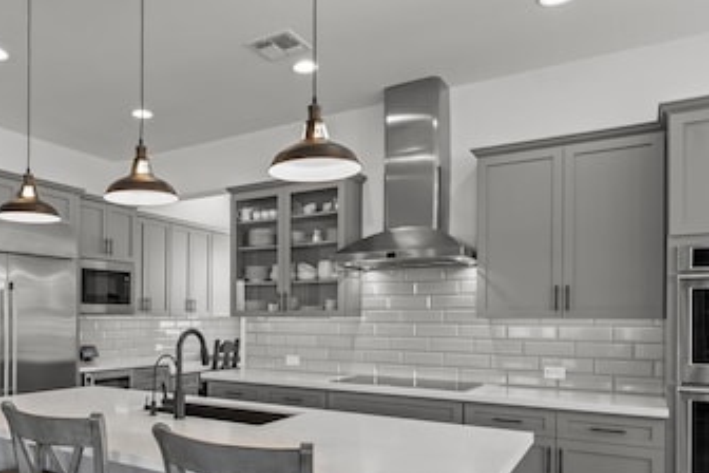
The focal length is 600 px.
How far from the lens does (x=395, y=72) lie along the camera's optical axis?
424 cm

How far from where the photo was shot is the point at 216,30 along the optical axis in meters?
3.43

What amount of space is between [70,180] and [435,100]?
3.41 metres

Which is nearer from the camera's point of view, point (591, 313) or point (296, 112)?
point (591, 313)

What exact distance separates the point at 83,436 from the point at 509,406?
8.57 ft

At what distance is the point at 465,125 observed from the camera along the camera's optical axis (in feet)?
14.9

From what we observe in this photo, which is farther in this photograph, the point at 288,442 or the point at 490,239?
the point at 490,239

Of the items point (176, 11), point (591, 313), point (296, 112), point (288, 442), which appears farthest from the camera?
point (296, 112)

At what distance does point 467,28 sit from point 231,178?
2474 mm

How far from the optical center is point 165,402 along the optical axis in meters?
2.66

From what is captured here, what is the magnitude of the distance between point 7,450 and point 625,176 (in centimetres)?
369

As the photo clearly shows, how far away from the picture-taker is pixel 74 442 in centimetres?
167

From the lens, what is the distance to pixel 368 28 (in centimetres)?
357

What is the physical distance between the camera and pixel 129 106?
177 inches

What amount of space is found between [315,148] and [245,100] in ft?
8.48

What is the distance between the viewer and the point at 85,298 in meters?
4.97

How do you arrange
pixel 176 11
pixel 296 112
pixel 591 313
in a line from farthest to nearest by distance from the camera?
pixel 296 112, pixel 591 313, pixel 176 11

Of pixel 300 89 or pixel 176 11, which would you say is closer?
pixel 176 11

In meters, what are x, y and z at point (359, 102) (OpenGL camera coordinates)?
(-0.01, 0.97, -4.71)

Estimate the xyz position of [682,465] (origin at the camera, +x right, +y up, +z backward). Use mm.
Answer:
(1632, -1190, -3297)

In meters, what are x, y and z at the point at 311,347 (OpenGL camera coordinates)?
(-0.38, -0.93, -4.91)

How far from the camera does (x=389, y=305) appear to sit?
465cm

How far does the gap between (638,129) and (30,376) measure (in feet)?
14.4
